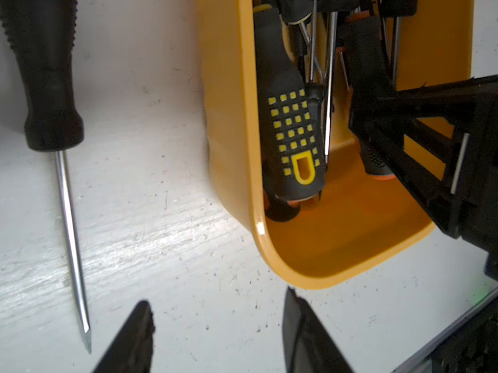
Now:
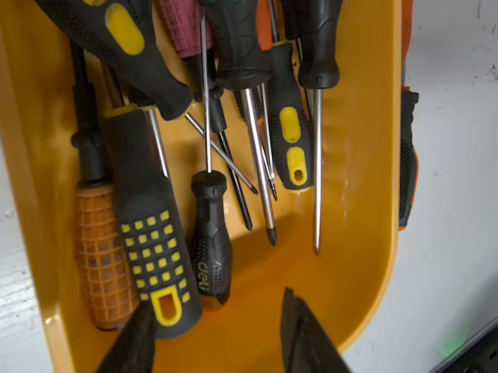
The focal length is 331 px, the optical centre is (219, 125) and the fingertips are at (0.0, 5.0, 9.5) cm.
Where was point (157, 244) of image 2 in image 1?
[297, 115]
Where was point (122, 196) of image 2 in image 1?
[269, 73]
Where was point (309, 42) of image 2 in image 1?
out of view
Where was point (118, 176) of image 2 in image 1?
[264, 57]
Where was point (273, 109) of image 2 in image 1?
[354, 37]
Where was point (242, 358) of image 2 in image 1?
[351, 227]
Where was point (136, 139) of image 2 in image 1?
[276, 30]
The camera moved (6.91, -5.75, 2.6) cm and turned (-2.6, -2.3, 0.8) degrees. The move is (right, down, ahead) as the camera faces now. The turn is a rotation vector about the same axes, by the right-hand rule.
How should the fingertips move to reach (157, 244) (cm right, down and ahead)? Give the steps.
Same point in image 1: (297, 115)
Lens distortion: small
With the camera's turn undone = (297, 115) rotated by (2.6, 2.3, -0.8) degrees = (311, 99)
Parallax in x = 311 − 157 = 154 px
Pixels from centre = 311 − 219 = 92 px
Depth = (focal length × move right − pixels from centre × move ahead) / parallax = (331 × 6.91 − 92 × 2.6) / 154 = (2287.21 − 239.2) / 154 = 2048.01 / 154 = 13.3 cm
Right of the camera ≈ -2.5 cm
Down from the camera ≈ 4.5 cm
From the fingertips = (right, down, depth) − fingertips = (-2.5, 4.5, 13.3) − (0.0, 5.0, 9.5) = (-2.5, -0.5, 3.8) cm
Would closing now pinch that exact spot? no
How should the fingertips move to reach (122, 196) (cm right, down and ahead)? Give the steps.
Same point in image 1: (269, 73)
Lens distortion: small
With the camera's turn undone = (269, 73) rotated by (2.6, 2.3, -0.8) degrees = (282, 56)
Parallax in x = 282 − 122 = 160 px
Pixels from centre = 282 − 219 = 63 px
Depth = (focal length × move right − pixels from centre × move ahead) / parallax = (331 × 6.91 − 63 × 2.6) / 160 = (2287.21 − 163.8) / 160 = 2123.41 / 160 = 13.3 cm
Right of the camera ≈ -3.9 cm
Down from the camera ≈ 2.7 cm
From the fingertips = (right, down, depth) − fingertips = (-3.9, 2.7, 13.3) − (0.0, 5.0, 9.5) = (-3.9, -2.3, 3.8) cm
Would closing now pinch that exact spot? no
